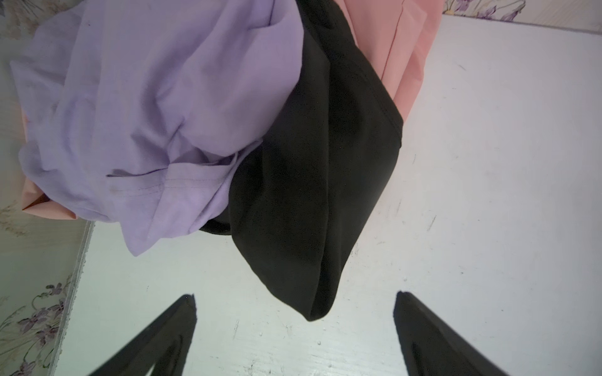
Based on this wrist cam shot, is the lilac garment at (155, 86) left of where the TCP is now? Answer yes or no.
yes
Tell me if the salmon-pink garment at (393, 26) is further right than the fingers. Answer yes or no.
yes
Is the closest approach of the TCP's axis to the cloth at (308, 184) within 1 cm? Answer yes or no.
no
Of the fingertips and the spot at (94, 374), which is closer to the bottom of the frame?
the spot at (94, 374)
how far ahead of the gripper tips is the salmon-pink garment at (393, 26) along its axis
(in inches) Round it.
roughly 6 in
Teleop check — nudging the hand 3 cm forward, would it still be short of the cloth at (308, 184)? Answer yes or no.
yes
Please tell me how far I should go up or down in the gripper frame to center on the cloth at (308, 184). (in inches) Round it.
up 1 in
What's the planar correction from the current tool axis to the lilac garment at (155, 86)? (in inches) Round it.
left 4 in, then up 3 in
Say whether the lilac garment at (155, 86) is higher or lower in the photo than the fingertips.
higher
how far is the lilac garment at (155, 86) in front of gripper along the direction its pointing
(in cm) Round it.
roughly 10 cm
